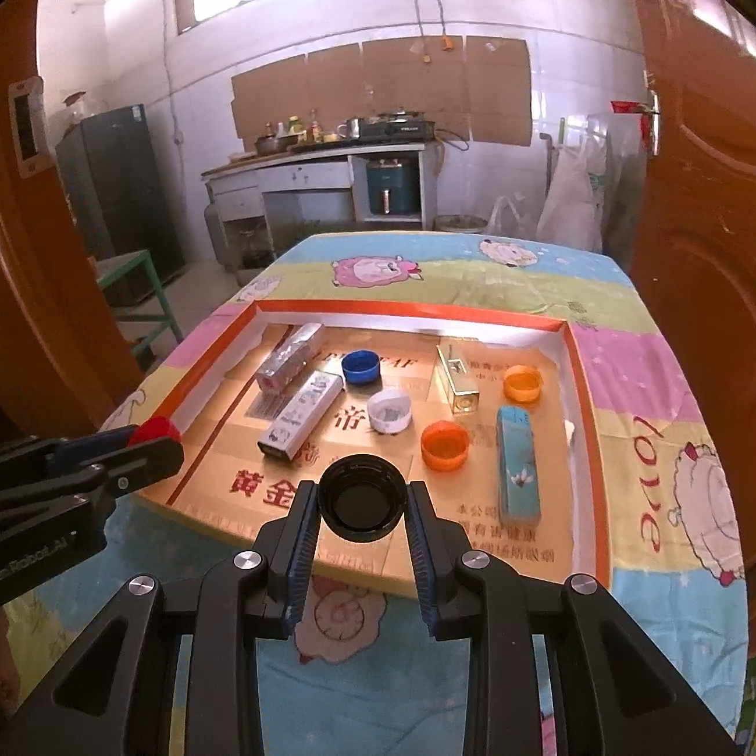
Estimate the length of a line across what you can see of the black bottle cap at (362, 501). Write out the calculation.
Real span ≈ 3.1 cm
Opposite edges: (362, 454), (362, 543)
Apparent span = 543 − 454 = 89 px
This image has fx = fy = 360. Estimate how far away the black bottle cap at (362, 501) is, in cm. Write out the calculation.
Distance from the camera = focal length × real span / apparent span = 360 × 3.1 / 89 = 12.5 cm
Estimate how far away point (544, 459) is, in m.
0.207
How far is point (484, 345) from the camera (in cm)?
29.8
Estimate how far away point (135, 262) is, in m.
1.230
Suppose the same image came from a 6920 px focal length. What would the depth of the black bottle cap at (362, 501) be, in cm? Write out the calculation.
Distance from the camera = focal length × real span / apparent span = 6920 × 3.1 / 89 = 241.0 cm
